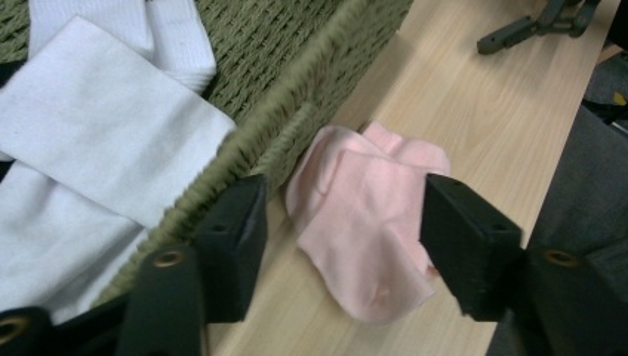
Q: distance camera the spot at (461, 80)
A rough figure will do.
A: 27 cm
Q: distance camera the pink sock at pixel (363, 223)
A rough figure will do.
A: 18 cm
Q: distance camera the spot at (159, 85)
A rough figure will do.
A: 18 cm
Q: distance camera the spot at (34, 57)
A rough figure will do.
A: 17 cm
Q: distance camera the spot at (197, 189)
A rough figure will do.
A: 7 cm
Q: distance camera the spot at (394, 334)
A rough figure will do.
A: 20 cm
